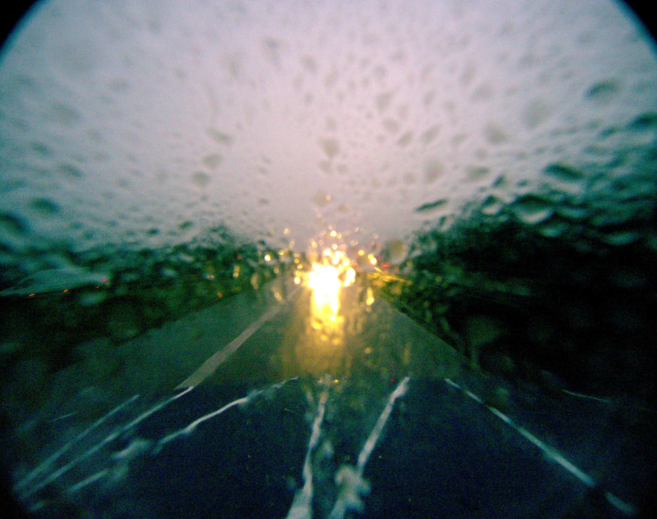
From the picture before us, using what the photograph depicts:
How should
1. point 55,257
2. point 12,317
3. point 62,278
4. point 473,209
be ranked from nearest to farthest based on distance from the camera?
point 12,317 → point 62,278 → point 55,257 → point 473,209

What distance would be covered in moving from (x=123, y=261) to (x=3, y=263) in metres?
10.5

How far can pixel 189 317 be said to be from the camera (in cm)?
748

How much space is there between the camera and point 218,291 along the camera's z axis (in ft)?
50.2

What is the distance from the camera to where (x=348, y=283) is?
51.8 ft

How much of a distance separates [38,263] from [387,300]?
3923 cm

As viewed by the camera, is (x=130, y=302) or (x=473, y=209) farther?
(x=473, y=209)

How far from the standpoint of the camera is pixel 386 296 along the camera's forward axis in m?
9.80

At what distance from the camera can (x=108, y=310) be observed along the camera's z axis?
381 inches

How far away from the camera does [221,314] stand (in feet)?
25.6

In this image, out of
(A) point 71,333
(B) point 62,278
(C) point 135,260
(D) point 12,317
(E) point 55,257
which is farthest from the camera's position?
(C) point 135,260

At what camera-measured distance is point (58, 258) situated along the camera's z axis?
26.7 m

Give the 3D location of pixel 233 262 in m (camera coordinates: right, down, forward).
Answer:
(-17.19, 0.01, 41.08)

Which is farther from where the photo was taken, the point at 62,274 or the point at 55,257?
the point at 55,257

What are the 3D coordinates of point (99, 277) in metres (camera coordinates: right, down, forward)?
(-21.97, 1.46, 22.00)

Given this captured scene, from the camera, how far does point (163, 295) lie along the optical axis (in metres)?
13.8

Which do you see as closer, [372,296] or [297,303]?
[297,303]

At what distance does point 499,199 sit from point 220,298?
4311 cm

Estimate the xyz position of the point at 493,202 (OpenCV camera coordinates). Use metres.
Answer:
(29.07, -10.63, 40.96)

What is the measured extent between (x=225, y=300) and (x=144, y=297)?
716cm

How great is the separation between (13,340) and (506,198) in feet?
160

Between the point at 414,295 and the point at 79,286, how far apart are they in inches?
1143

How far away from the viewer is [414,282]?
31.4ft
